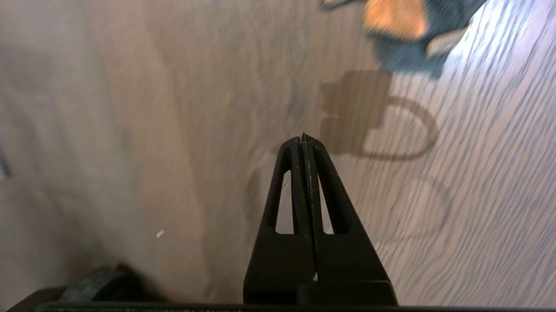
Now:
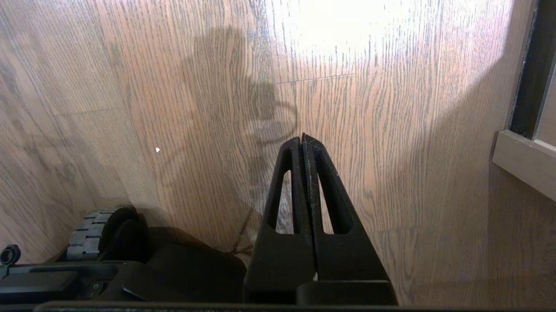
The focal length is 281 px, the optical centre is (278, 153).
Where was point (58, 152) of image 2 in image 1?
[69, 203]
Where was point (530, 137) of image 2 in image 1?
out of view
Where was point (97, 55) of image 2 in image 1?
[105, 132]
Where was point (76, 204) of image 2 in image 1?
[83, 247]
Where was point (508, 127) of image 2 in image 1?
out of view
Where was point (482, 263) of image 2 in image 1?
out of view
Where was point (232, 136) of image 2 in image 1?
[237, 247]
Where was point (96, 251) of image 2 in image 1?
out of view
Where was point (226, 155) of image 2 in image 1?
[229, 261]
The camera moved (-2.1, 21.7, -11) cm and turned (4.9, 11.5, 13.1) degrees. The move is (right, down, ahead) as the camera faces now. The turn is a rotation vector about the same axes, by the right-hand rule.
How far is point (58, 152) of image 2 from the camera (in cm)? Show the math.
In image 1: (69, 203)
Lens distortion: small
With the camera's turn undone = (69, 203) rotated by (-4.9, -11.5, -13.1) degrees = (-18, 306)
Shift in y = 306 − 152 = 154 px
Pixels from centre = 306 − 153 = 153 px
Depth = (focal length × move down − pixels from centre × move ahead) ÷ shift = (281 × 21.7 − 153 × (-11)) ÷ 154 = (6097.7 − (-1683)) ÷ 154 = 7780.7 ÷ 154 = 50.5 cm
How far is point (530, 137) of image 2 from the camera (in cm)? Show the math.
In image 1: out of view, so can't triangulate
Estimated depth ≈ 41.9 cm
